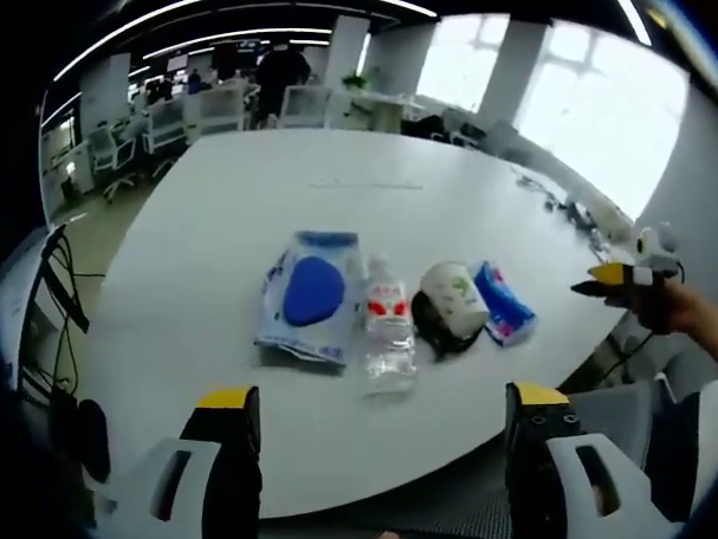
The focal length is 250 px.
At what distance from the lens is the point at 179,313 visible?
269 mm

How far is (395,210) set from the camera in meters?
0.525

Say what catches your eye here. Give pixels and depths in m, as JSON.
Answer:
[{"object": "white table", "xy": [220, 216], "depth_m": 0.425}]

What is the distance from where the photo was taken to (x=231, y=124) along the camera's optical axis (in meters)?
1.733

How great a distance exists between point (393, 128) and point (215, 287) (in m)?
3.245

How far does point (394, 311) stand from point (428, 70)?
4680 mm

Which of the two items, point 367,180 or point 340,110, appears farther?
point 340,110

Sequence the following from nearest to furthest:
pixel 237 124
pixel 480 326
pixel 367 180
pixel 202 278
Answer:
pixel 480 326 < pixel 202 278 < pixel 367 180 < pixel 237 124

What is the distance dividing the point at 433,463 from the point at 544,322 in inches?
13.01

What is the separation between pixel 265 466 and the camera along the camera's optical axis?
0.558 ft

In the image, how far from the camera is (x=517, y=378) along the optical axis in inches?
10.71

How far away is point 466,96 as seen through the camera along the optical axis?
267.7 centimetres

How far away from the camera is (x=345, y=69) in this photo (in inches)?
160.17

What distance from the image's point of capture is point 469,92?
8.575 ft

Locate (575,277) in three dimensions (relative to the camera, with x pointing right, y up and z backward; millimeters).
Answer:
(588, -12, -498)

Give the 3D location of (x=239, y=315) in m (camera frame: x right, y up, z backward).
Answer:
(-0.151, -0.055, -0.288)

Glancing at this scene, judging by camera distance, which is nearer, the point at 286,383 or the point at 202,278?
the point at 286,383

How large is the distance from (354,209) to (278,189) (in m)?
0.182
